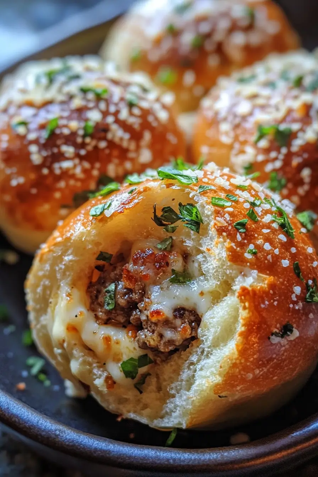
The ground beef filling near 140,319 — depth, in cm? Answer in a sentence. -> Relative to the camera, the ground beef filling near 140,319 sits at a depth of 15.9 centimetres.
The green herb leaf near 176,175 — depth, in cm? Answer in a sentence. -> Relative to the camera, the green herb leaf near 176,175 sits at a depth of 15.8 centimetres.
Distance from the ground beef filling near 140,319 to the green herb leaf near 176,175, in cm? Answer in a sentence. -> distance from the green herb leaf near 176,175 to the ground beef filling near 140,319 is roughly 3.2 centimetres
